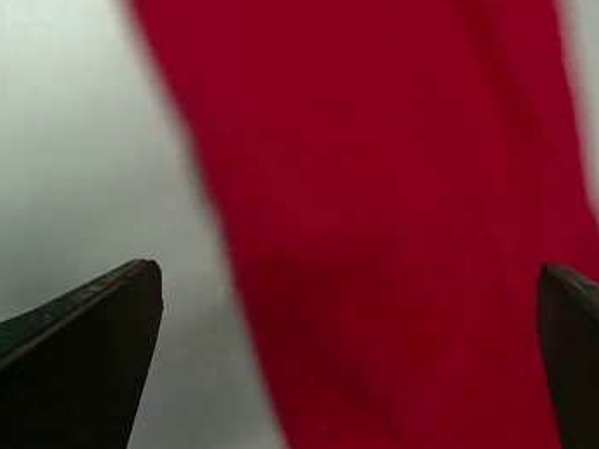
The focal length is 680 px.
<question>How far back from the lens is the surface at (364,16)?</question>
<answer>0.262 meters</answer>
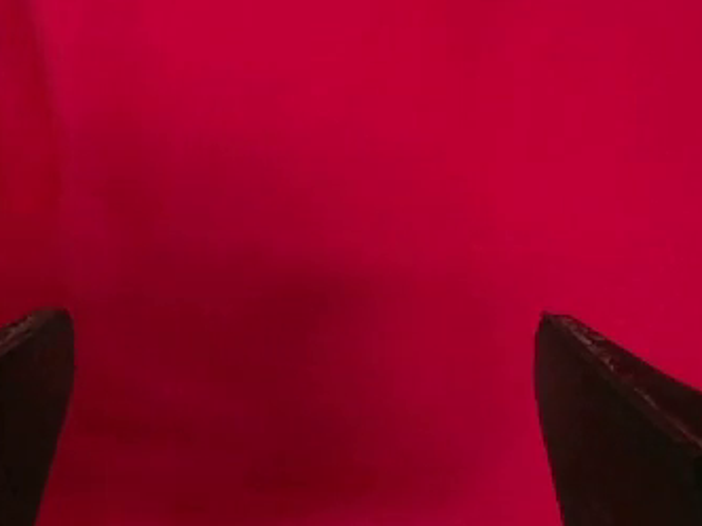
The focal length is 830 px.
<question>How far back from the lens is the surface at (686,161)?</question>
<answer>0.241 meters</answer>
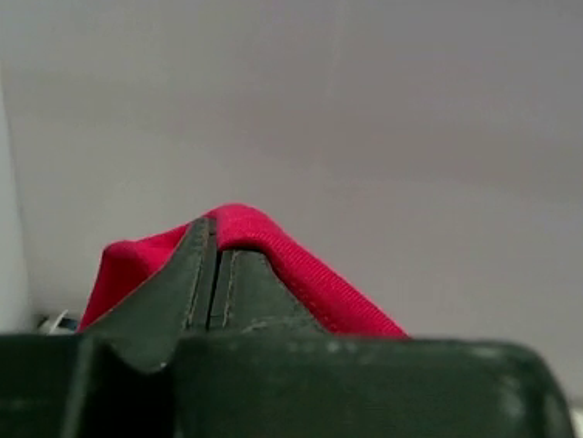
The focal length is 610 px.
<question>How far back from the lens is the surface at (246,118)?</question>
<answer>0.683 meters</answer>
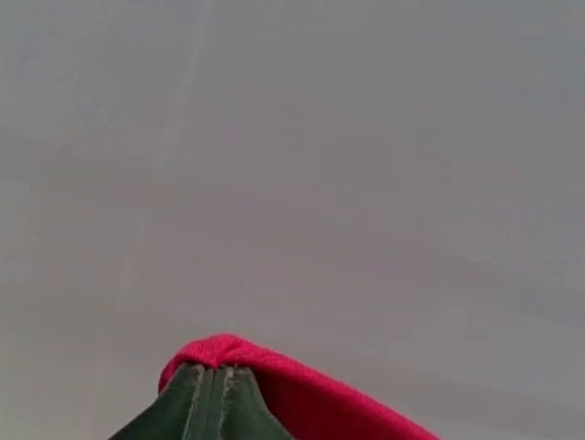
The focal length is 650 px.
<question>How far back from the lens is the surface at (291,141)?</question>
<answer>0.791 meters</answer>
